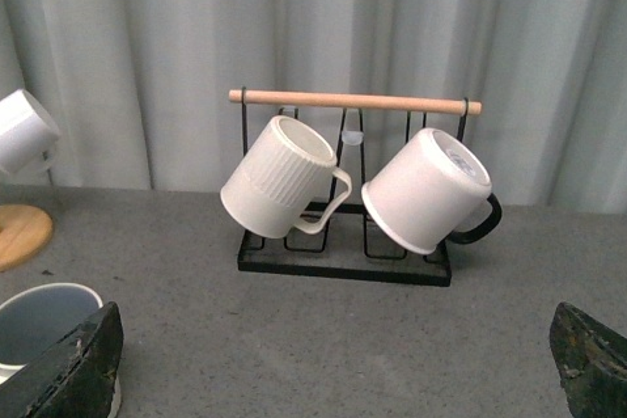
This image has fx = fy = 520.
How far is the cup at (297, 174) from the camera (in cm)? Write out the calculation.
Real span ≈ 11.3 cm
Edge pixels: (255, 233), (323, 139)
Span in pixels = √((323 - 255)² + (233 - 139)²) = 116 px
Distance from the camera = focal length · real span / span in pixels = 520 · 11.3 / 116 = 50.7 cm
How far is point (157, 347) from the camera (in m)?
0.467
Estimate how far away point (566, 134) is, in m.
0.649
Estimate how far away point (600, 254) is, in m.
0.590
